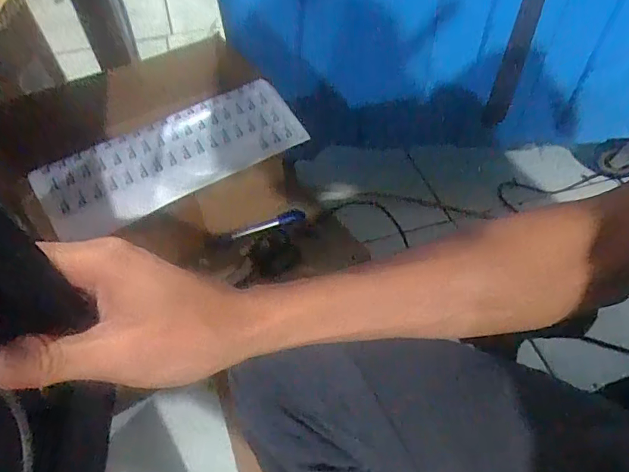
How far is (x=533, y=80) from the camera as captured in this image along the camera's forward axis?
0.594 meters

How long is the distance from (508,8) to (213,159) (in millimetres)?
372

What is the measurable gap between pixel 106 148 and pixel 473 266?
0.355 metres

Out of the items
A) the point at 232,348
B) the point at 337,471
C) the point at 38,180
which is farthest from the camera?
the point at 38,180

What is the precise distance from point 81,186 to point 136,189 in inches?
1.92

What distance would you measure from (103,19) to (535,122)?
0.625m

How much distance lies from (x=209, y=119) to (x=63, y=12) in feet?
1.078

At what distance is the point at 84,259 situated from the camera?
0.213 m

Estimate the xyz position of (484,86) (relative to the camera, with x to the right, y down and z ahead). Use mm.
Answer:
(229, -202, 614)

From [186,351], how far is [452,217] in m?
0.614

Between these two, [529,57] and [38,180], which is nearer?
[38,180]

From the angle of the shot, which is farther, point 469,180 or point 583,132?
point 469,180

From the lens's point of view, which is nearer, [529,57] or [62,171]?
[62,171]

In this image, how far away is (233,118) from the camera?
0.475 meters

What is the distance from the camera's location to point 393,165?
73.8cm

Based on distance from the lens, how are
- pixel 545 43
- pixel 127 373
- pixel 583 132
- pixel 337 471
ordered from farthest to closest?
pixel 583 132
pixel 545 43
pixel 337 471
pixel 127 373

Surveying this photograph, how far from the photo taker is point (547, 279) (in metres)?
0.287

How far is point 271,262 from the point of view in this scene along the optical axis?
1.962 feet

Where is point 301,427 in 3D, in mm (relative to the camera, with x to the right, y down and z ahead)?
(-10, 144, 341)

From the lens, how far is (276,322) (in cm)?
24.3

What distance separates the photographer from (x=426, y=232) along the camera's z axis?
2.446 feet

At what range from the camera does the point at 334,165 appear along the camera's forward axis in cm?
73.5

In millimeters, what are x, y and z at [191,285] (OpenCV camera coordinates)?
(-63, 25, 232)
